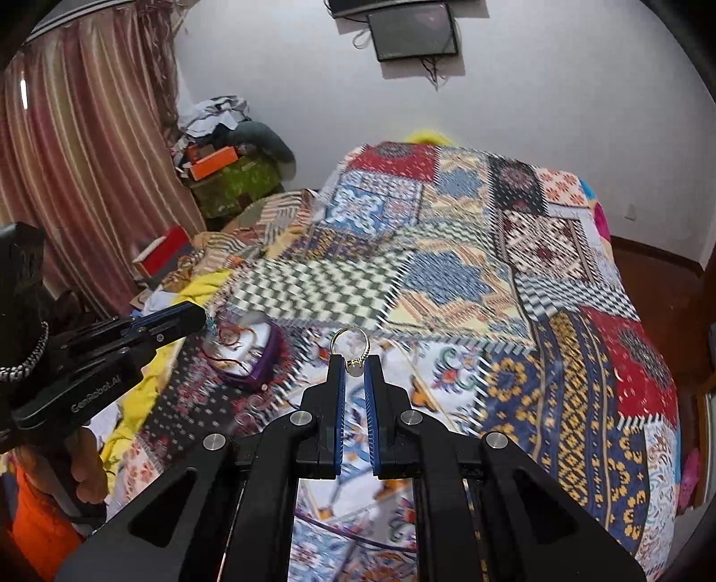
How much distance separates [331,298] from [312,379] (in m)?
0.106

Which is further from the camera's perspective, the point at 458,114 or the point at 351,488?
the point at 458,114

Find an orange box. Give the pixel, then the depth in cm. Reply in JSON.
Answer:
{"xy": [215, 161], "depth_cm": 128.9}

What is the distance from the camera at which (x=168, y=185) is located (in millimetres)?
1430

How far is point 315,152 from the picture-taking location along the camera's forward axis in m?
1.556

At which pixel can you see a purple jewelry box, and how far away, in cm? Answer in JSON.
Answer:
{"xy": [271, 363], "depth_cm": 31.1}

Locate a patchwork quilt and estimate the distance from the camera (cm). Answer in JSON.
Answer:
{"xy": [470, 278], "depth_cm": 36.3}

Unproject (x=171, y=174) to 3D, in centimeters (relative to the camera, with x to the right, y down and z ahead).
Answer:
(-117.9, -80.6, 142.4)

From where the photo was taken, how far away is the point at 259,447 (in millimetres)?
65

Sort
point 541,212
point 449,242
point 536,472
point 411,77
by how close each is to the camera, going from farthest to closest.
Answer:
1. point 411,77
2. point 541,212
3. point 449,242
4. point 536,472

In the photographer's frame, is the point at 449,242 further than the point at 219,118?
No

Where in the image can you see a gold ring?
(350, 329)

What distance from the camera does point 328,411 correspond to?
8.3 cm

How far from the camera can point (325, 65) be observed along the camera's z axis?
1104mm

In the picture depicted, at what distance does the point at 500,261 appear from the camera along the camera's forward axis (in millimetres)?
430

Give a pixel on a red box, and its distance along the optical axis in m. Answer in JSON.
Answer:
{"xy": [164, 255], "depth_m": 1.032}

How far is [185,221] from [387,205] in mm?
1562

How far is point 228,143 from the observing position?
1.308 meters

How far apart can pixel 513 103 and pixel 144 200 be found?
2.184 m

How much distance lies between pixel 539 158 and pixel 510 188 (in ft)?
2.842

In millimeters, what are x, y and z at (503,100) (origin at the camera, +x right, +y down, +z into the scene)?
(735, -928, 915)

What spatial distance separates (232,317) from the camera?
0.379 m
